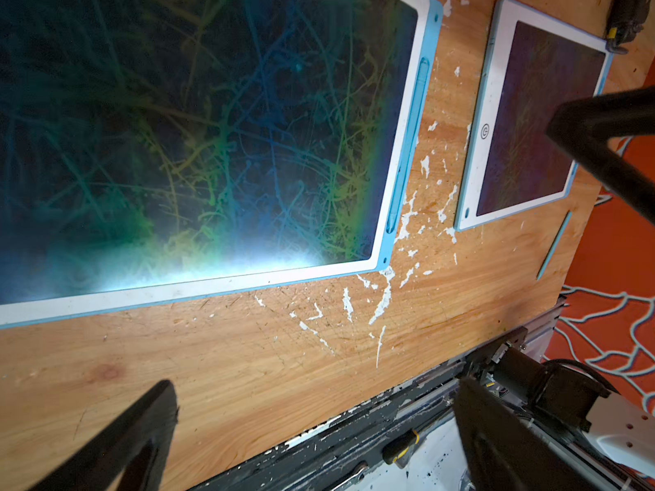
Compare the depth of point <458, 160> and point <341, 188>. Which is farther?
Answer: point <458, 160>
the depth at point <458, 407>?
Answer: Around 9.6 centimeters.
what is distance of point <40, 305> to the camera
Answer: About 12.0 centimeters.
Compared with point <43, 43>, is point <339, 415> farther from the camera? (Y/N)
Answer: Y
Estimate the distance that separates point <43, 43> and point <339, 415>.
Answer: Around 33.1 centimeters.
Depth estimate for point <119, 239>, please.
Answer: It's 12.9 centimeters away.
